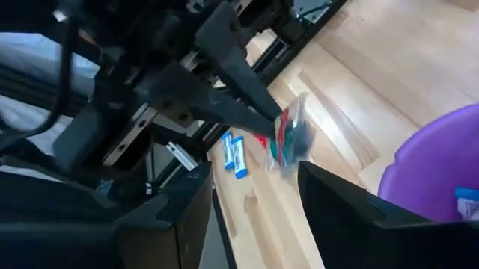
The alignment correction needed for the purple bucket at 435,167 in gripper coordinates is 16.8 cm to the right and 5.1 cm down.
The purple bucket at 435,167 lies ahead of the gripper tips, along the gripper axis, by 9.8 cm.
